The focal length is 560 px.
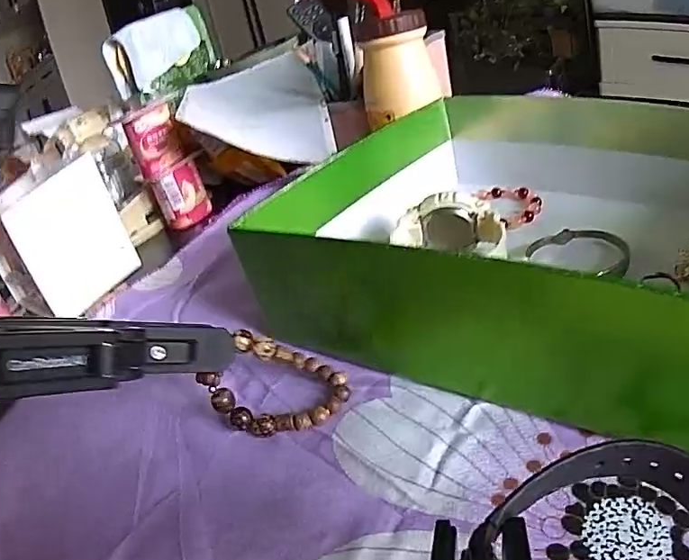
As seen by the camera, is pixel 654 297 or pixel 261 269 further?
pixel 261 269

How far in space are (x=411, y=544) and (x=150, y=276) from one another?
0.344m

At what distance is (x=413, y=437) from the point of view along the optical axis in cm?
22.0

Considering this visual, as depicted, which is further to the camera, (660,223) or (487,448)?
(660,223)

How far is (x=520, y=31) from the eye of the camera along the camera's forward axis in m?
1.805

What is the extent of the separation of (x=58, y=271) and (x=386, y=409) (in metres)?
0.343

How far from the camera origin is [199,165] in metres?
0.543

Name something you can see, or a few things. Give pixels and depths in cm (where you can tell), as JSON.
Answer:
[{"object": "green box", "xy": [537, 351], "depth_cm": 18.7}, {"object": "red bead bracelet", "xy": [522, 196]}, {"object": "silver bangle", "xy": [577, 252]}, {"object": "pale bangle", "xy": [456, 225]}]

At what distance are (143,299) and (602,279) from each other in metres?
0.349

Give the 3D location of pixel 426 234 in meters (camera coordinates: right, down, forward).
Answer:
(0.047, -0.027, 0.321)

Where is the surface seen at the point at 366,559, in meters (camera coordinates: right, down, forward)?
(0.004, 0.097, 0.177)

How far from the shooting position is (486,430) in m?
0.209

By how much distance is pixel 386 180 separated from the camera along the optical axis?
1.184ft

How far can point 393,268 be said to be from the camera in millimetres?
212

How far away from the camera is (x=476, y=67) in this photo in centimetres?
185.5

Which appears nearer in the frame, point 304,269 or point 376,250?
point 376,250

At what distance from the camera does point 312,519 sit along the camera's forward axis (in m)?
0.200

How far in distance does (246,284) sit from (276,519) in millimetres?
199
